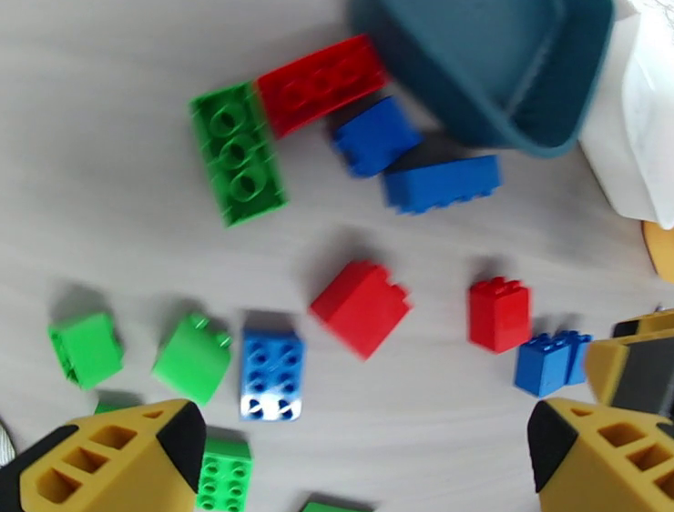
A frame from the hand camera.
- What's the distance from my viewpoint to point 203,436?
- About 3.7 inches.
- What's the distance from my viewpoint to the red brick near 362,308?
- I'd say 7.4 inches.
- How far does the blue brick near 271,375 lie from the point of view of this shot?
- About 7.4 inches.
